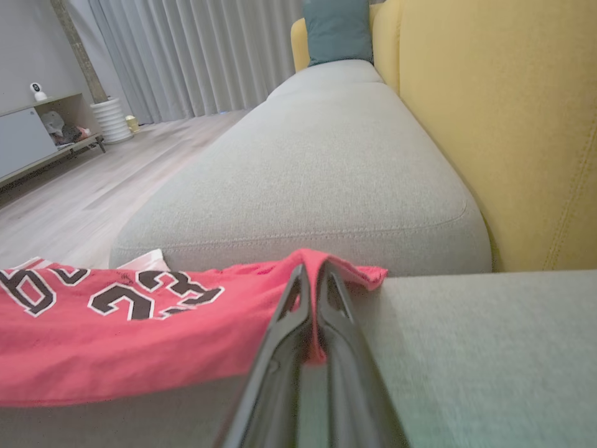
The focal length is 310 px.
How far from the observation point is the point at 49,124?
2.415 m

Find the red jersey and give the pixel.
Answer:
[68, 336]

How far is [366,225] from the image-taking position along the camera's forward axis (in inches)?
14.97

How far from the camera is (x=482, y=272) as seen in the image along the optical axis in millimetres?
376

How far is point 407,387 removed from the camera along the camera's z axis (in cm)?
15.0

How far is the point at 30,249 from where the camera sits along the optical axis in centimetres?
133.2

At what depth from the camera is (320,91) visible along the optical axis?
112.5 cm

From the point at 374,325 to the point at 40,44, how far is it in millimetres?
3618

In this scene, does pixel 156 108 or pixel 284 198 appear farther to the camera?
pixel 156 108

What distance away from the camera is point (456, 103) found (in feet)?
1.735

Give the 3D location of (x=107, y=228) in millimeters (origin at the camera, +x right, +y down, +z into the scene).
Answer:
(-837, 20, 1369)

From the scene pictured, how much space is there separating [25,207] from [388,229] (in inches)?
90.14

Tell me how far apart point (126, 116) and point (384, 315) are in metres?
3.757

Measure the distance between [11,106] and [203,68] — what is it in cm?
172.2

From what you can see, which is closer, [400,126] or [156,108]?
[400,126]

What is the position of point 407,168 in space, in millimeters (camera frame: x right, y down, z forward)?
(163, -82, 461)

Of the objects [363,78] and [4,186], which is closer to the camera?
[363,78]

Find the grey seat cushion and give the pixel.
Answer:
(535,348)

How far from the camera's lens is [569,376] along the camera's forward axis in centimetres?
13.9
